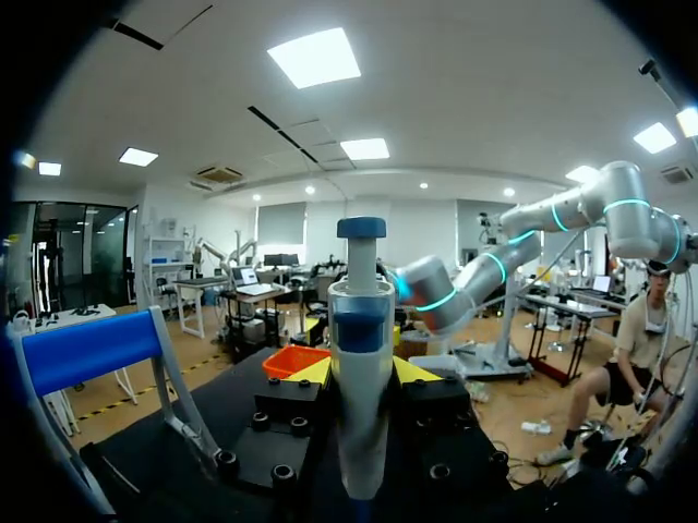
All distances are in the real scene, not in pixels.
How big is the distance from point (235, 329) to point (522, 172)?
4.813m

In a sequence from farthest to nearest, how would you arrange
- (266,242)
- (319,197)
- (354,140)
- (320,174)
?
(266,242) → (319,197) → (320,174) → (354,140)

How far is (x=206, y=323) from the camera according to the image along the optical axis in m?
3.113

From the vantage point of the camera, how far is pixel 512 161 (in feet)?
8.779

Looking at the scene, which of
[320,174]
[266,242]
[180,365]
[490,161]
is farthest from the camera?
[266,242]

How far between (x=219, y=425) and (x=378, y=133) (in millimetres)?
3006

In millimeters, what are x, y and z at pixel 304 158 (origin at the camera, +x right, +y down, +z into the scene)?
(-868, -1781, 3230)

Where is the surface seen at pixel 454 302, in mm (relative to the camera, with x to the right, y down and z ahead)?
(200, 64, 465)

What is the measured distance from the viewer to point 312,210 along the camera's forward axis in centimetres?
560.6

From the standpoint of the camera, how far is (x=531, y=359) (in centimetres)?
187.4

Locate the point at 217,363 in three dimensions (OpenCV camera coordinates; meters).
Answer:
(-1.485, 0.944, 1.941)

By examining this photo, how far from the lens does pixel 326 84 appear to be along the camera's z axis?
1527mm

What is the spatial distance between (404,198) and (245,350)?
453.0 centimetres

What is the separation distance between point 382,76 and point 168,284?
4471 millimetres

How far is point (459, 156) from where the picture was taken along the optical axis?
291.0 cm

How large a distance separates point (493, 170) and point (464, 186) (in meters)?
0.843

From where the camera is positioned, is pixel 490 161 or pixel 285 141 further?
pixel 490 161

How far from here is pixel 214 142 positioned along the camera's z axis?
7.341ft

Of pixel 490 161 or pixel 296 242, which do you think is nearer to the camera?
pixel 490 161

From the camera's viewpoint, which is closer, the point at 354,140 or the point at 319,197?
the point at 354,140

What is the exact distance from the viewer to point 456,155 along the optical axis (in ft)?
9.478

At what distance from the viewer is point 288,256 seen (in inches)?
223.00

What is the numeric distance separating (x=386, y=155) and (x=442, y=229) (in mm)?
2616
